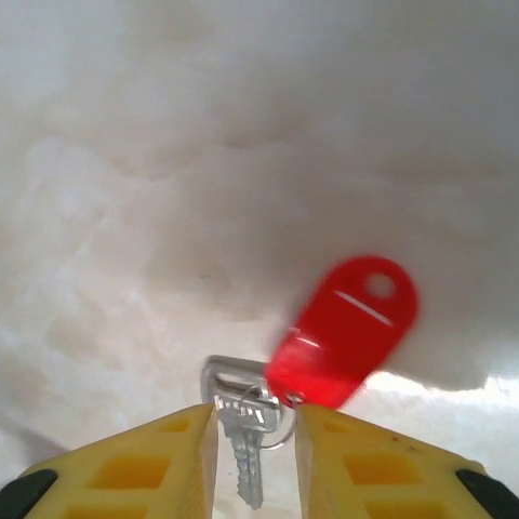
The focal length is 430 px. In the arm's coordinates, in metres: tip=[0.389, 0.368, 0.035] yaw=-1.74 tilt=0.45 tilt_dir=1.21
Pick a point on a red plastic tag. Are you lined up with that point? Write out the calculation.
Red plastic tag: pixel (358, 314)
Where the gripper would land: (288, 377)
Gap right in the picture ≈ 0.016 m
Gap up in the picture ≈ 0.020 m
Picture right, in the arm's axes = (cos(yaw), sin(yaw)) = (cos(-1.74), sin(-1.74)) = (-0.168, -0.986)
Picture up, in the arm's axes = (-sin(yaw), cos(yaw)) = (0.986, -0.168)
Move = gap right × picture right + gap up × picture up = 0.016 × (-0.168, -0.986) + 0.020 × (0.986, -0.168) = (0.017, -0.019) m
New position = tip + move = (0.389, 0.368) + (0.017, -0.019) = (0.406, 0.349) m
Length of the move = √(0.017² + (-0.019)²) = 0.025 m
Lined up (within 0.02 m)? 0.025 ≥ 0.02, so no
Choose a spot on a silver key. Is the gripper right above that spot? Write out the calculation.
Silver key: pixel (234, 383)
Where the gripper would land: (288, 377)
Gap right in the picture ≈ -0.018 m
Gap up in the picture ≈ -0.010 m
Picture right, in the arm's axes = (cos(yaw), sin(yaw)) = (cos(-1.74), sin(-1.74)) = (-0.168, -0.986)
Picture up, in the arm's axes = (-sin(yaw), cos(yaw)) = (0.986, -0.168)
Move = gap right × picture right + gap up × picture up = -0.018 × (-0.168, -0.986) + (-0.010) × (0.986, -0.168) = (-0.007, 0.019) m
New position = tip + move = (0.389, 0.368) + (-0.007, 0.019) = (0.382, 0.387) m
Length of the move = √((-0.007)² + 0.019²) = 0.02025 m
Lined up (within 0.02 m)? 0.02025 ≥ 0.02, so no
